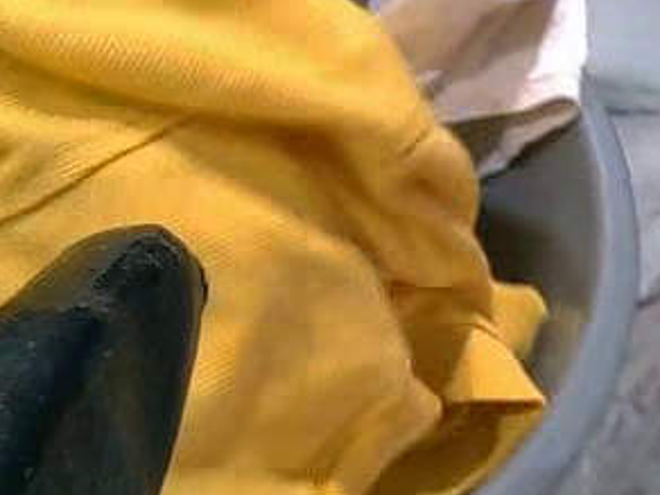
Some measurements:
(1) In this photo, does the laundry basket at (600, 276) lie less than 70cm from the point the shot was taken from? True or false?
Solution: True.
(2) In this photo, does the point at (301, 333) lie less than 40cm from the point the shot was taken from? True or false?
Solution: True.
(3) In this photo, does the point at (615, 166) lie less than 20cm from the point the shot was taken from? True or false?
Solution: False.
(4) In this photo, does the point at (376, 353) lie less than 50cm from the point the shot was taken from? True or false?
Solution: True.
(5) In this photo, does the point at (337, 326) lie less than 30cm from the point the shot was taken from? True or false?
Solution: True.
